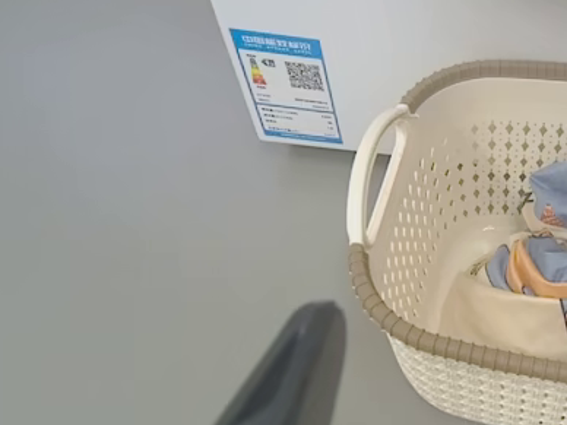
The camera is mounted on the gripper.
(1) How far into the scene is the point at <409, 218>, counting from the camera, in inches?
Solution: 17.9
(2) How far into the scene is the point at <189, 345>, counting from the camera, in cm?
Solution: 53.0
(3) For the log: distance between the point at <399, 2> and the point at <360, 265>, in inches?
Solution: 6.9
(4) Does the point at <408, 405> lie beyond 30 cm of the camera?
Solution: yes
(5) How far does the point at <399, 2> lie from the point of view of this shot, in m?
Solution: 0.447
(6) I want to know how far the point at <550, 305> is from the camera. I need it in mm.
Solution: 407
